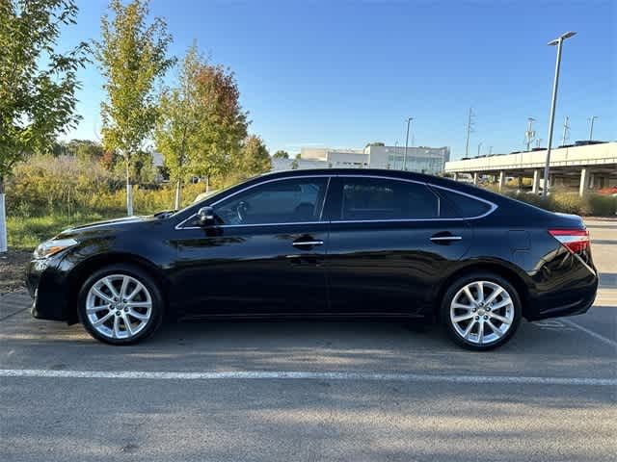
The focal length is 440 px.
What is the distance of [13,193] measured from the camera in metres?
14.5

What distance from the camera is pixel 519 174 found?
205ft

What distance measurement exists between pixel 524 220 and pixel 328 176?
6.31ft

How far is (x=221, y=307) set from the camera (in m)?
4.12

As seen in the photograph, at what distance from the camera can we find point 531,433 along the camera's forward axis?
2871 millimetres

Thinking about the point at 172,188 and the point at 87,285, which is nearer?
the point at 87,285

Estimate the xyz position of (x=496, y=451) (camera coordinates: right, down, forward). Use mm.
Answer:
(1126, 1329, 2654)

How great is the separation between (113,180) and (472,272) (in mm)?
19619

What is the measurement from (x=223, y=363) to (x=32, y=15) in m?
6.38

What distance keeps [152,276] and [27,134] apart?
4.48 meters

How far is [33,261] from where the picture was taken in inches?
168

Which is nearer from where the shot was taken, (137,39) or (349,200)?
(349,200)

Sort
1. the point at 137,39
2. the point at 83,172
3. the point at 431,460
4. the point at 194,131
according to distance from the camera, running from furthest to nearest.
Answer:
the point at 83,172
the point at 194,131
the point at 137,39
the point at 431,460

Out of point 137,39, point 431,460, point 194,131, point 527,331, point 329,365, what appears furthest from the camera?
point 194,131

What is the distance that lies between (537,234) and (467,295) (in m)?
0.88

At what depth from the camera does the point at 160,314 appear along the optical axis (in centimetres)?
411

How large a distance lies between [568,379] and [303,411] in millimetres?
2298

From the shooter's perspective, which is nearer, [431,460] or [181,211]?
[431,460]

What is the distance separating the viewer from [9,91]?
6.80 m

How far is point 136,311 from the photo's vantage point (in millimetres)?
4152

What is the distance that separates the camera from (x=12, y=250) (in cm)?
811

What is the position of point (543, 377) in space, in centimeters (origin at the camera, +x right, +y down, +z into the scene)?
(197, 123, 371)

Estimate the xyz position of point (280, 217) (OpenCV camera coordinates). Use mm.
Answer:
(-269, -132, 4184)
